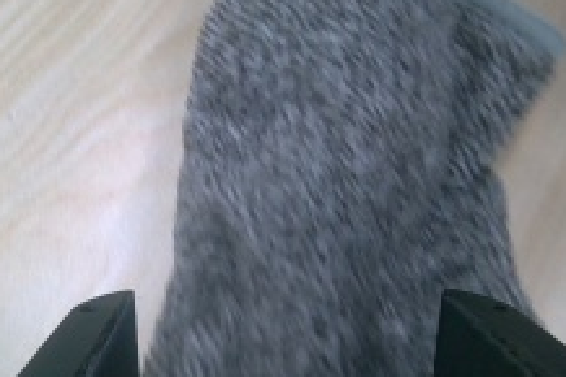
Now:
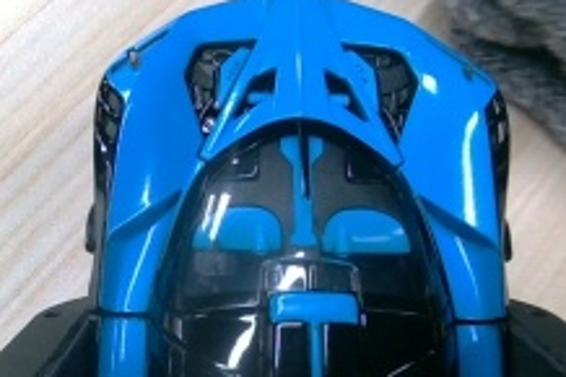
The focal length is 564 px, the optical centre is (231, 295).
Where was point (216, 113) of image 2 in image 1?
moved
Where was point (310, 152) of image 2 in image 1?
moved
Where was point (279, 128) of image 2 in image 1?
moved
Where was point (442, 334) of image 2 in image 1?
moved
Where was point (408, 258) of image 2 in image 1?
moved
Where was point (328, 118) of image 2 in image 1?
moved
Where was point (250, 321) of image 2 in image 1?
out of view
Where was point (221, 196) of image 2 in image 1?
out of view
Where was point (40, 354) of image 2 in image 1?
on the gripper
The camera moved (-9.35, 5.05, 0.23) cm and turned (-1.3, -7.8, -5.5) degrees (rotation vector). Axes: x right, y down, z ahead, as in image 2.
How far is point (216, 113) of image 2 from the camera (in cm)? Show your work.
Same point in image 1: it moved, so can't triangulate
Depth by eye ≈ 8.1 cm
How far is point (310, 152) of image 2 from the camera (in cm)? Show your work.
Same point in image 1: it moved, so can't triangulate
Depth by eye ≈ 7.8 cm
